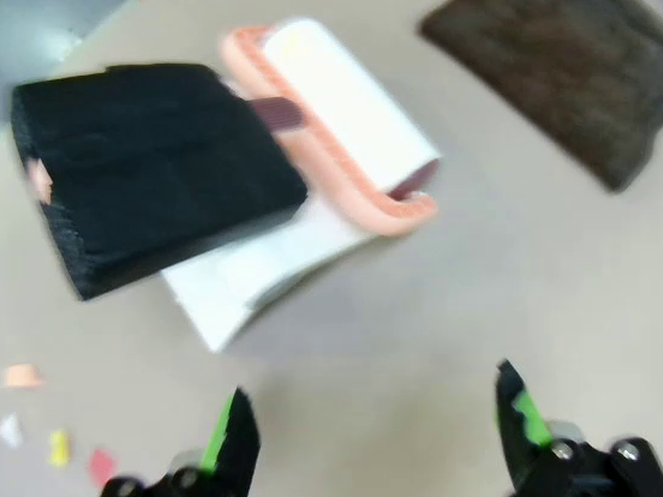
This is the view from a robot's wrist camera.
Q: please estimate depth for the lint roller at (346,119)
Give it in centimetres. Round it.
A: I'd estimate 19 cm.
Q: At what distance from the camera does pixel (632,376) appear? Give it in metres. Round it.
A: Roughly 0.22 m.
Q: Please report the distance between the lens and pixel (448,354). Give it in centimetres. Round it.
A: Around 23 cm.
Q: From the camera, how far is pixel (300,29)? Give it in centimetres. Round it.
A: 20 cm or so.
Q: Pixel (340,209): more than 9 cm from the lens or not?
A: Yes
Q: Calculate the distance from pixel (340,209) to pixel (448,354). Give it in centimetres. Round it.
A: Close to 11 cm.
